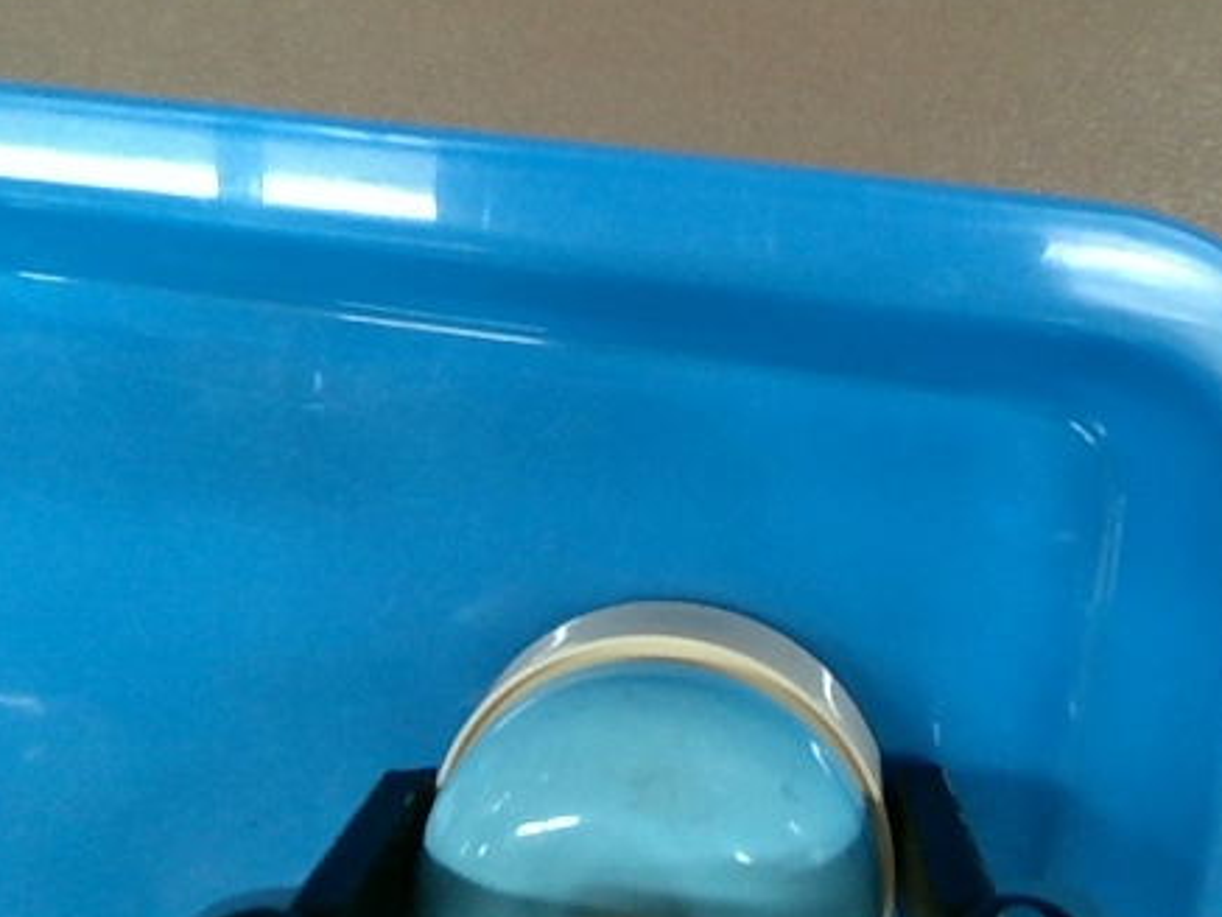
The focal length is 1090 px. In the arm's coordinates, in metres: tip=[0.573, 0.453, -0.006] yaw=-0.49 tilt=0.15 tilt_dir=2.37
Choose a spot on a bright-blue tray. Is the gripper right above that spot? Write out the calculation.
Bright-blue tray: at (672, 387)
Going straight down, the gripper lands at: (662, 809)
Gap right in the picture ≈ 0.004 m
Gap up in the picture ≈ 0.065 m
Picture right, in the arm's axes = (cos(yaw), sin(yaw)) = (cos(-0.49), sin(-0.49)) = (0.882, -0.471)
Picture up, in the arm's axes = (-sin(yaw), cos(yaw)) = (0.471, 0.882)
Move = gap right × picture right + gap up × picture up = 0.004 × (0.882, -0.471) + 0.065 × (0.471, 0.882) = (0.034, 0.055) m
Goal = tip + move = (0.573, 0.453) + (0.034, 0.055) = (0.607, 0.508) m
Length of the move = √(0.034² + 0.055²) = 0.065 m
Lined up (within 0.02 m)? 0.065 ≥ 0.02, so no
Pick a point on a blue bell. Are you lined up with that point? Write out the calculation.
Blue bell: at (661, 775)
Going straight down, the gripper lands at: (662, 809)
Gap right in the picture ≈ 0.008 m
Gap up in the picture ≈ 0.023 m
Picture right, in the arm's axes = (cos(yaw), sin(yaw)) = (cos(-0.49), sin(-0.49)) = (0.882, -0.471)
Picture up, in the arm's axes = (-sin(yaw), cos(yaw)) = (0.471, 0.882)
Move = gap right × picture right + gap up × picture up = 0.008 × (0.882, -0.471) + 0.023 × (0.471, 0.882) = (0.018, 0.017) m
Goal = tip + move = (0.573, 0.453) + (0.018, 0.017) = (0.591, 0.470) m
Length of the move = √(0.018² + 0.017²) = 0.025 m
Lined up (within 0.02 m)? 0.025 ≥ 0.02, so no
